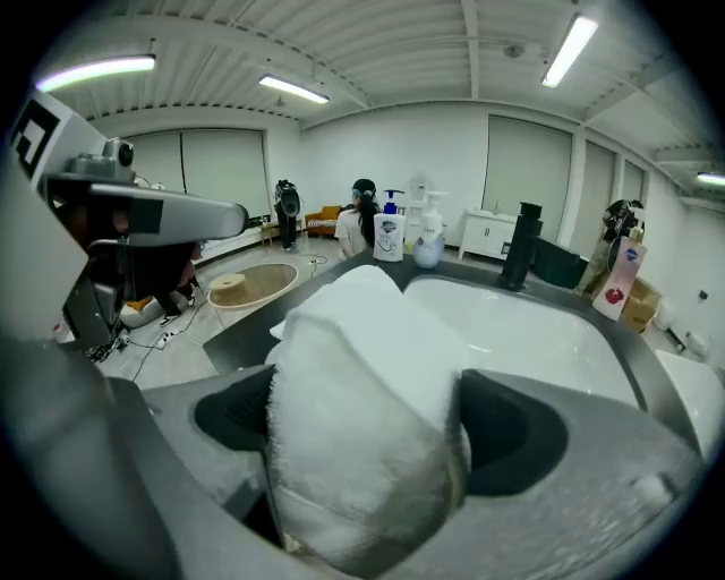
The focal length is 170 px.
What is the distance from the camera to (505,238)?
7.196 feet

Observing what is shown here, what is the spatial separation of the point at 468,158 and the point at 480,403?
358.7cm

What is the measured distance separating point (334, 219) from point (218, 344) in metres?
3.90

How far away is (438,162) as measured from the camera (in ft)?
8.39

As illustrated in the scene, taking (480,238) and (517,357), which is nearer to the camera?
(517,357)

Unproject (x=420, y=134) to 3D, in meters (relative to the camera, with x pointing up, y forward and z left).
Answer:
(2.741, 2.448, -0.965)

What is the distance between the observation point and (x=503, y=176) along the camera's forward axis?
220.0 cm

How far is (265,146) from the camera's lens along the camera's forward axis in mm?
2823

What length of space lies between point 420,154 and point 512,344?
139.94 inches

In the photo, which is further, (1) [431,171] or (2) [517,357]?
(1) [431,171]

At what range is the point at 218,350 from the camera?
0.566ft

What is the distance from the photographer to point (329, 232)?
3733 millimetres

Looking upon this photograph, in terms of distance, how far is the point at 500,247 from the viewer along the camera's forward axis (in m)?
2.29

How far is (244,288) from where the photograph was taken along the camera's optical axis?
0.85 meters

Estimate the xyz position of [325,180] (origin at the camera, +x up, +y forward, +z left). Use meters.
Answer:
(2.507, 3.687, 1.000)

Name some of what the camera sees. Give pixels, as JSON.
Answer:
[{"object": "towel", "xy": [364, 373]}]

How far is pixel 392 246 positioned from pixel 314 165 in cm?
455.3
